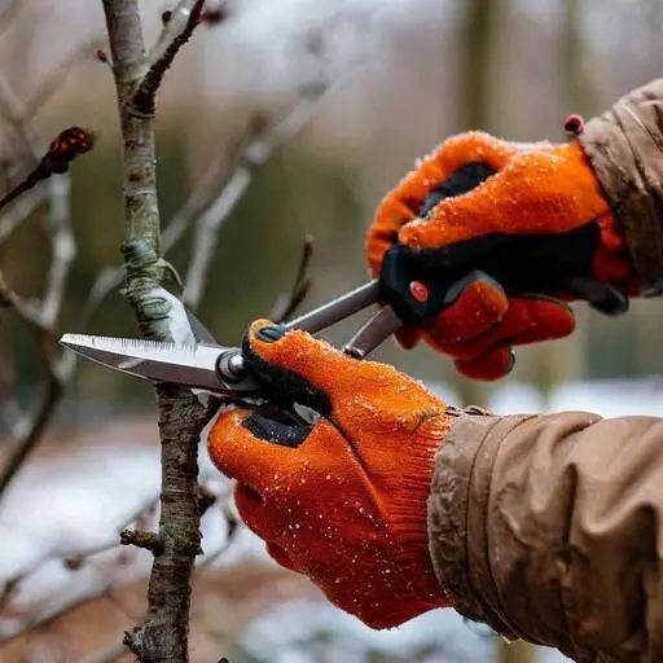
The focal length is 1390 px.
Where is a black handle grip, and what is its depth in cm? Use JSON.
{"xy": [494, 263], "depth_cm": 85.0}
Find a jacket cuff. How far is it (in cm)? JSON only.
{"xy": [466, 517], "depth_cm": 61.8}
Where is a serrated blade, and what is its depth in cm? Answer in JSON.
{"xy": [161, 360], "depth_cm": 64.8}
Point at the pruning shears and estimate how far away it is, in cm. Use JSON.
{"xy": [394, 293], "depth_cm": 79.4}
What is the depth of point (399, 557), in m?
0.642
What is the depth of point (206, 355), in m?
0.666
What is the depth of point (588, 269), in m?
0.867
